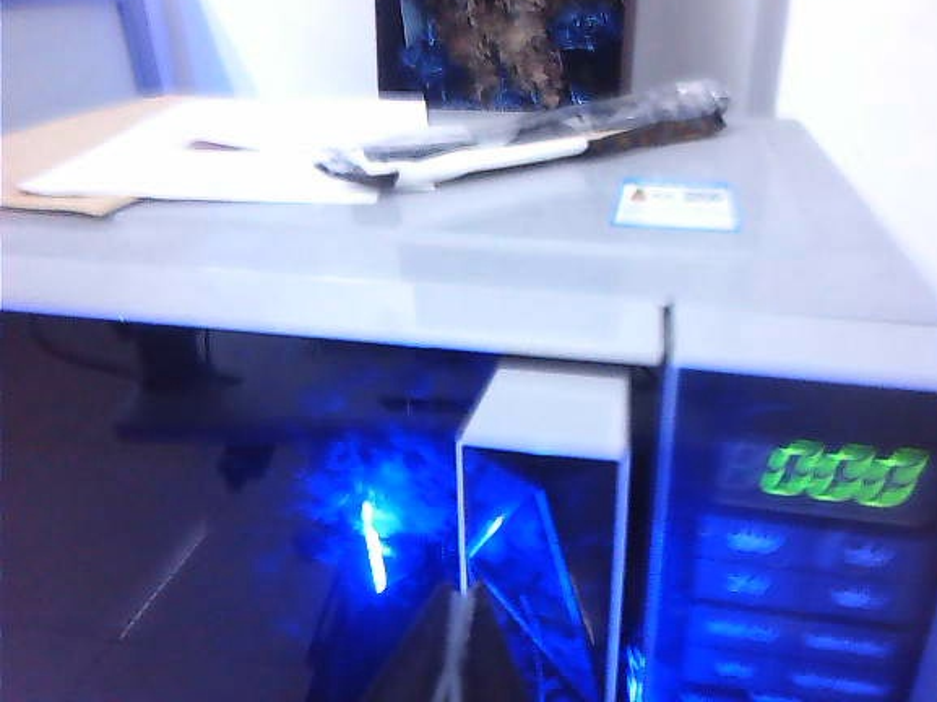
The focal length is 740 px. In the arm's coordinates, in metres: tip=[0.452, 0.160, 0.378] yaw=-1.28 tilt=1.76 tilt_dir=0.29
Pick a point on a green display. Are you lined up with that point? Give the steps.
Green display: at (845, 473)
Spot straight below the gripper: (464, 674)
Offset right in the image ≈ 0.084 m
Offset up in the image ≈ 0.080 m
Image right, in the arm's axes = (cos(yaw), sin(yaw)) = (cos(-1.28), sin(-1.28)) = (0.287, -0.958)
Image up, in the arm's axes = (-sin(yaw), cos(yaw)) = (0.958, 0.287)
Move = offset right · image right + offset up · image up = 0.084 · (0.287, -0.958) + 0.080 · (0.958, 0.287) = (0.101, -0.058) m
New position = tip + move = (0.452, 0.160) + (0.101, -0.058) = (0.553, 0.102) m
Length of the move = √(0.101² + (-0.058)²) = 0.116 m
Lined up (within 0.02 m)? 0.116 ≥ 0.02, so no
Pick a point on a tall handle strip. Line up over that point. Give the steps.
Tall handle strip: at (544, 525)
Spot straight below the gripper: (464, 674)
Offset right in the image ≈ 0.011 m
Offset up in the image ≈ 0.058 m
Image right, in the arm's axes = (cos(yaw), sin(yaw)) = (cos(-1.28), sin(-1.28)) = (0.287, -0.958)
Image up, in the arm's axes = (-sin(yaw), cos(yaw)) = (0.958, 0.287)
Move = offset right · image right + offset up · image up = 0.011 · (0.287, -0.958) + 0.058 · (0.958, 0.287) = (0.059, 0.006) m
New position = tip + move = (0.452, 0.160) + (0.059, 0.006) = (0.511, 0.166) m
Length of the move = √(0.059² + 0.006²) = 0.059 m
Lined up before moving (within 0.02 m)? 0.059 ≥ 0.02, so no
